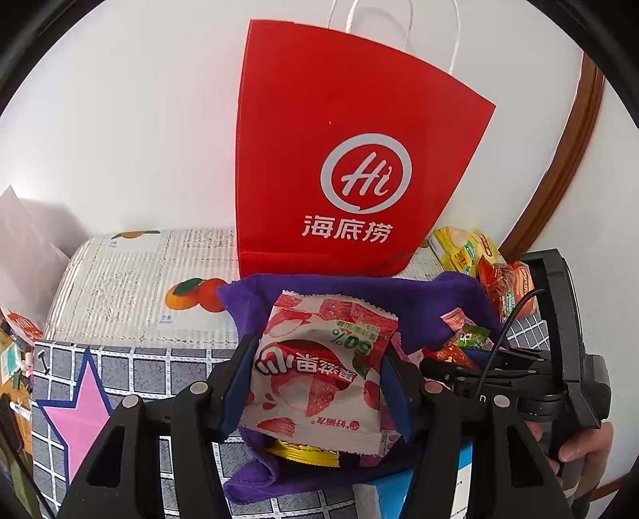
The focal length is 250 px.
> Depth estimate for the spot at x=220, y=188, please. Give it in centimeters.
29.6 cm or so.
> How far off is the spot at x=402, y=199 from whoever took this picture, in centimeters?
22.3 cm or so.
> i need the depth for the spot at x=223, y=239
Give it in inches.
12.9 in from the camera.
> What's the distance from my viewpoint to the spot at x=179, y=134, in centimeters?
Around 22.4 cm.
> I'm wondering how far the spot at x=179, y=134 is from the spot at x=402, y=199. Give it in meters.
It's about 0.265 m.
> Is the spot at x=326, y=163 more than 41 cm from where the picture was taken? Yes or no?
No.
